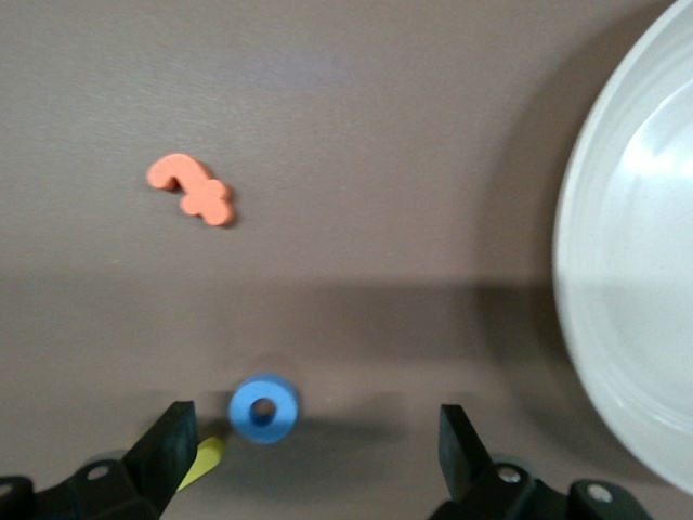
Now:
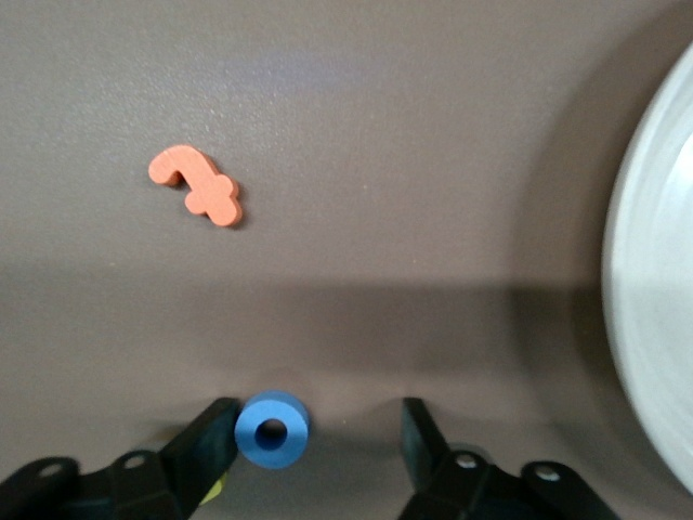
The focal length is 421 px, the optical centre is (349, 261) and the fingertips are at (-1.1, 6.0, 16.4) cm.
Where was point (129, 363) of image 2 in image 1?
[131, 351]
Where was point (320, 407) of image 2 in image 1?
[307, 387]
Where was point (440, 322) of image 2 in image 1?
[414, 314]
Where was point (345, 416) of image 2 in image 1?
[331, 395]
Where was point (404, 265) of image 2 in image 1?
[380, 258]
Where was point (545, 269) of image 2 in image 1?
[505, 264]
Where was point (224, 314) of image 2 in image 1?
[218, 305]
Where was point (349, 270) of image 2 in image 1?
[330, 263]
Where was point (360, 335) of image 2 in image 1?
[342, 324]
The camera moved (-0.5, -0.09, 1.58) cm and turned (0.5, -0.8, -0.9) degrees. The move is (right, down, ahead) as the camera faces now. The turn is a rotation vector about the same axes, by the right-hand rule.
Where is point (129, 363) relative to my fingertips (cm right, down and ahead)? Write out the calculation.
In image 1: (131, 351)
Lens distortion: small
Without the rotation = (131, 351) rotated by (-0.5, 0.8, 0.9) degrees = (137, 351)
Shift in y = 351 − 363 = -12 px
Pixels from centre = 351 − 261 = 90 px
Depth = (focal length × move down − pixels from centre × move ahead) ÷ shift = (421 × (-0.09) − 90 × 1.58) ÷ (-12) = (-37.89 − 142.2) ÷ (-12) = -180.09 ÷ (-12) = 15.0 cm
Right of the camera = (x − centre x) × depth ÷ focal length = (129 − 349) × 15.0 ÷ 421 = -7.8 cm
Down from the camera = (y − centre y) × depth ÷ focal length = (363 − 261) × 15.0 ÷ 421 = 3.6 cm
From the fingertips = (right, down, depth) − fingertips = (-7.8, 3.6, 15.0) − (-1.1, 6.0, 16.4) = (-6.7, -2.4, -1.4) cm
Between the fingers? no
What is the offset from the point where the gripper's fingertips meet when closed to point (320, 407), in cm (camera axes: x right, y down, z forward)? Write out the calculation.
In image 1: (307, 387)
Lens distortion: small
Without the rotation = (307, 387) rotated by (-0.5, 0.8, 0.9) degrees = (311, 390)
Shift in y = 390 − 407 = -17 px
Pixels from centre = 390 − 261 = 129 px
Depth = (focal length × move down − pixels from centre × move ahead) ÷ shift = (421 × (-0.09) − 129 × 1.58) ÷ (-17) = (-37.89 − 203.82) ÷ (-17) = -241.71 ÷ (-17) = 14.2 cm
Right of the camera = (x − centre x) × depth ÷ focal length = (320 − 349) × 14.2 ÷ 421 = -1.0 cm
Down from the camera = (y − centre y) × depth ÷ focal length = (407 − 261) × 14.2 ÷ 421 = 4.9 cm
From the fingertips = (right, down, depth) − fingertips = (-1.0, 4.9, 14.2) − (-1.1, 6.0, 16.4) = (0.1, -1.1, -2.2) cm
Between the fingers? maybe
